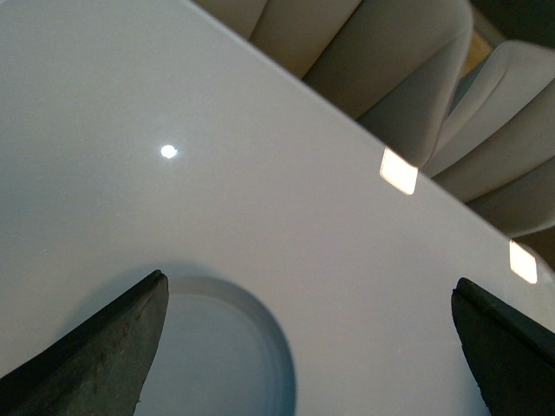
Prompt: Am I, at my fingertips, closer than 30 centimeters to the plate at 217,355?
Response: yes

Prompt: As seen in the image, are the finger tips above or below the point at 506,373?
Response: above

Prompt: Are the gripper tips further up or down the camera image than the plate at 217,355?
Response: up

